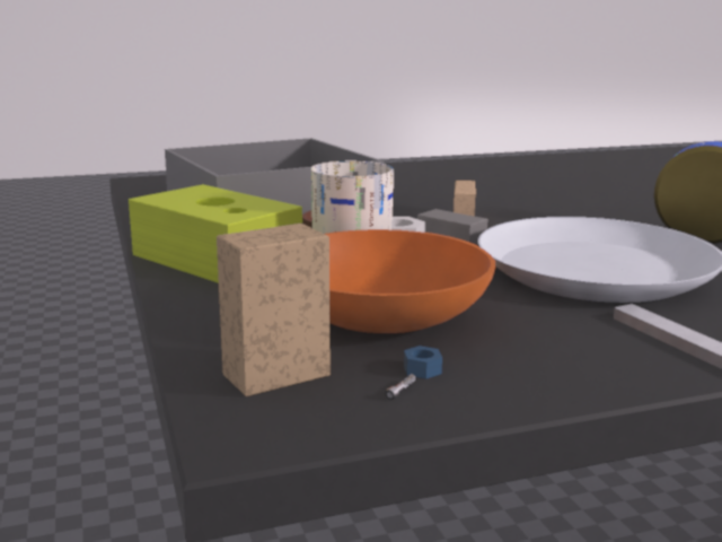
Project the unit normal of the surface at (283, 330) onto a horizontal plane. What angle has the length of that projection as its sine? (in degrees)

90

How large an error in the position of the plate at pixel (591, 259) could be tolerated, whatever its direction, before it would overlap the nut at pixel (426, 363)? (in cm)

13.1

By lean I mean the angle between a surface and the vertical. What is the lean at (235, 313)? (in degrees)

0

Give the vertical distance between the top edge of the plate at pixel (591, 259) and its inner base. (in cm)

1.7

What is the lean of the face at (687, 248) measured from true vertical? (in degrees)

46

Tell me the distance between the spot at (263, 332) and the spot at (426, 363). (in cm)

9.1

